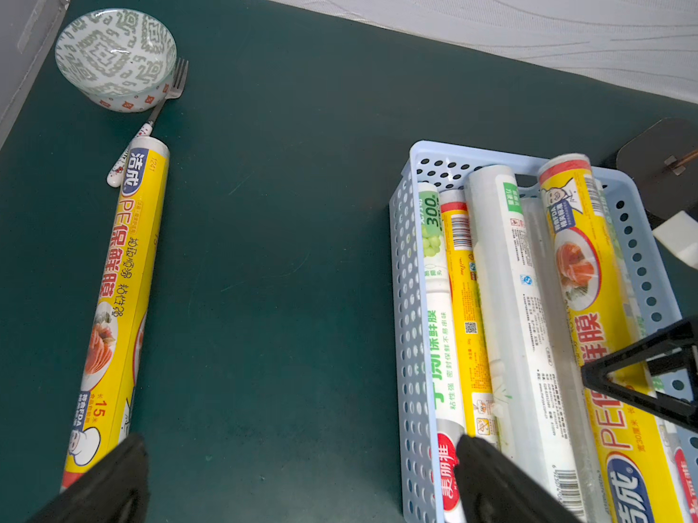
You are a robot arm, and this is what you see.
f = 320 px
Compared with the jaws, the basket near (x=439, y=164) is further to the right in the image.
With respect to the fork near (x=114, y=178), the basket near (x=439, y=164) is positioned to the right in the frame.
